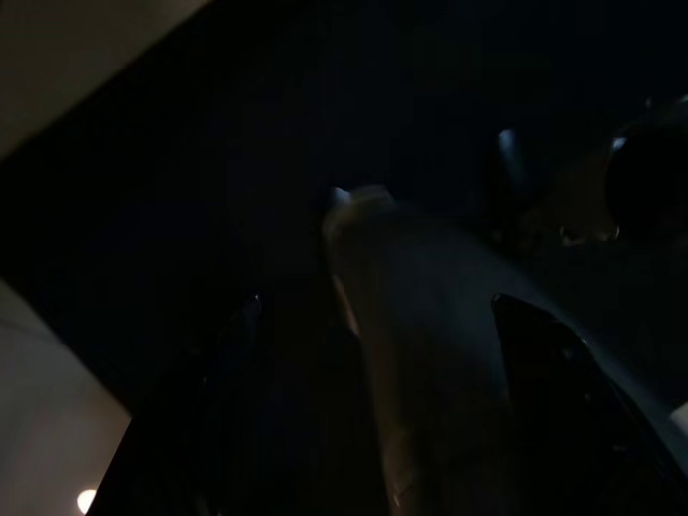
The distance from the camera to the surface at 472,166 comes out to 63.3cm.
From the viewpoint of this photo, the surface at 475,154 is 63.0cm away.
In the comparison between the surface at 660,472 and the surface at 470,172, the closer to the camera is the surface at 660,472.
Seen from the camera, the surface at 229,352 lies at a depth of 8.7cm.
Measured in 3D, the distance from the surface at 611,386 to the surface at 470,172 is 59.5cm.
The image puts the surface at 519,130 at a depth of 62.4cm.
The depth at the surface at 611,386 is 7.4cm.
